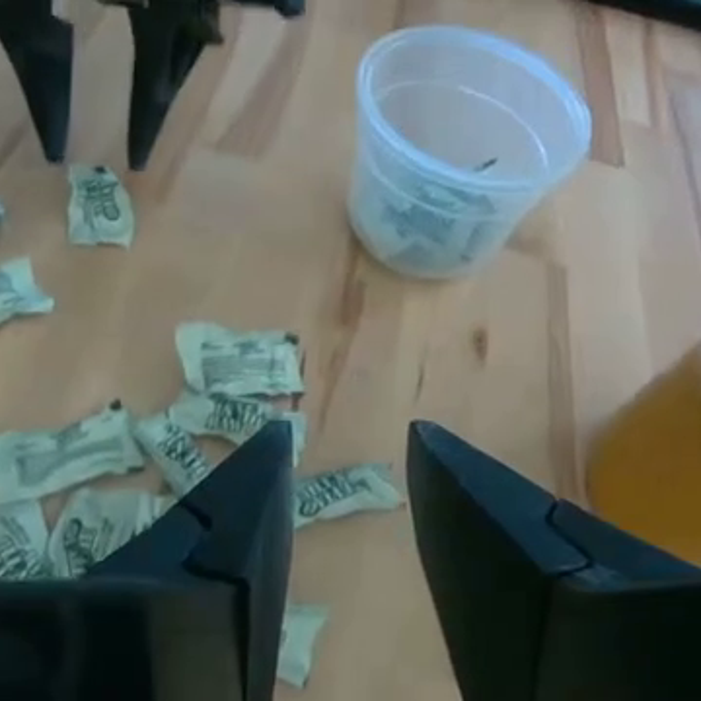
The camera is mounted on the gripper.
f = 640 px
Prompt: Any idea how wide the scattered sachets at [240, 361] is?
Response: 2.9 cm

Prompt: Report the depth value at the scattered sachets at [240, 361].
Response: 27.5 cm

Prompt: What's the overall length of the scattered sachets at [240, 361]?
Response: 5.5 cm

